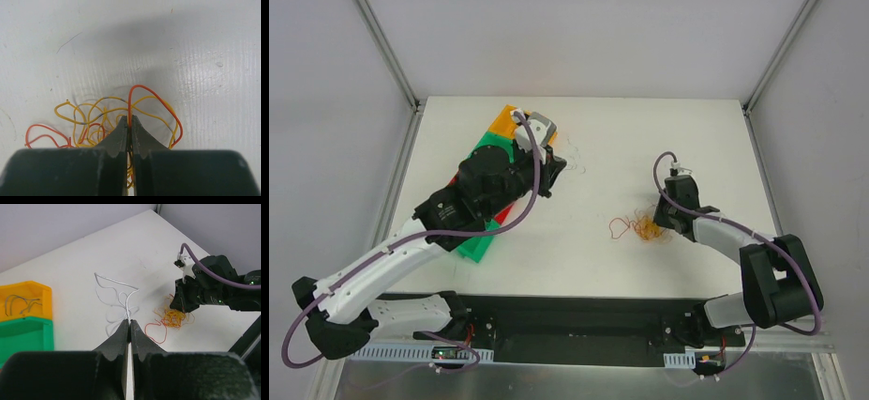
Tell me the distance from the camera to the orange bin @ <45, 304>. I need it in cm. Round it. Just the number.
49
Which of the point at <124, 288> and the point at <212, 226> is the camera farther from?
point at <212, 226>
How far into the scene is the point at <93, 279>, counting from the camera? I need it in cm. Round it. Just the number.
59
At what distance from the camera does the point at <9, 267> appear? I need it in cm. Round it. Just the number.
58
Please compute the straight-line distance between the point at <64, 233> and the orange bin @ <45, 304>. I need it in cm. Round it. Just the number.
31
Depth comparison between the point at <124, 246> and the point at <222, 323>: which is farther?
point at <124, 246>
